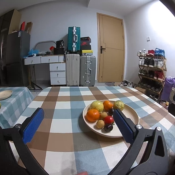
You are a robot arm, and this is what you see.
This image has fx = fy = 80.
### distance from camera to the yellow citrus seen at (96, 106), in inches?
12 in

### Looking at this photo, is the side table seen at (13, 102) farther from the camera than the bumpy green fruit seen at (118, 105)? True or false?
true

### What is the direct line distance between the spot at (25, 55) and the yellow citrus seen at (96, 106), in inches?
93 in

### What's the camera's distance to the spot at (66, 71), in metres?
1.84 m

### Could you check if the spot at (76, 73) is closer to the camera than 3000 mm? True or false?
true

